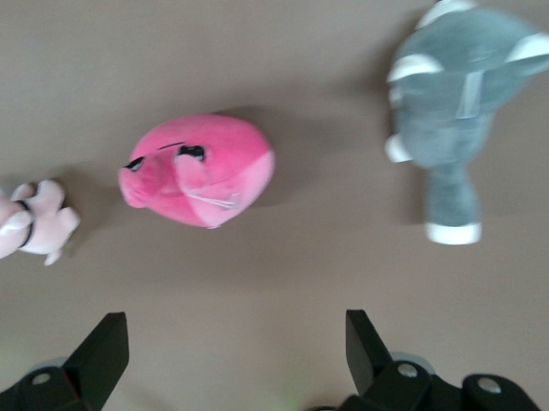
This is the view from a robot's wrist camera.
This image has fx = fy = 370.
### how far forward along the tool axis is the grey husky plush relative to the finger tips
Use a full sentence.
The approach-axis offset between the TCP and the grey husky plush is 0.174 m.

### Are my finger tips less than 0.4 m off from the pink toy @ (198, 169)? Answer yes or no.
yes

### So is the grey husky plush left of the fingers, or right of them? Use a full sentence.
To line up with the grey husky plush, the gripper must shift right.

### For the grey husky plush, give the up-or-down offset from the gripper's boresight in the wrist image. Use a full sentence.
The up/down move of the end effector in its own frame that lines it up with the grey husky plush is 0.150 m up.

